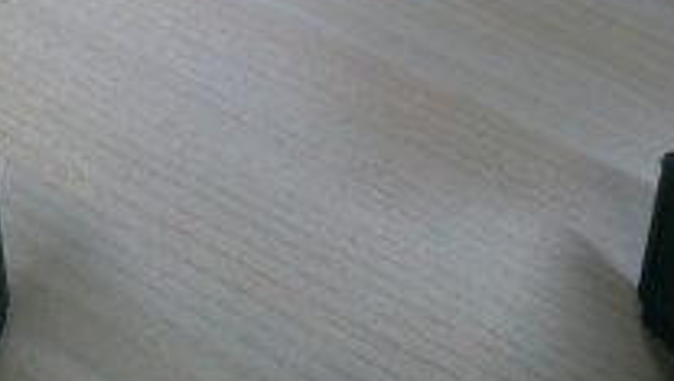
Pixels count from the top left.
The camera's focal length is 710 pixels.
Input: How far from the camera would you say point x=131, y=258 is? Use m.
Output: The z-distance from the camera to point x=131, y=258 is 0.100 metres.
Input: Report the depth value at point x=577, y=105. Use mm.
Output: From where the picture was taken, point x=577, y=105 is about 118 millimetres away.
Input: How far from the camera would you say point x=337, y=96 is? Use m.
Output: The range from the camera to point x=337, y=96 is 0.114 metres.
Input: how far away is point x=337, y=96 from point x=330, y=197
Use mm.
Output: Measured point to point, point x=330, y=197 and point x=337, y=96 are 18 millimetres apart.
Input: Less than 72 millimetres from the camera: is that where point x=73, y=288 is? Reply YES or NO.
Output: NO
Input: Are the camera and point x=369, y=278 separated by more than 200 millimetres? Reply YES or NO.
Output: NO
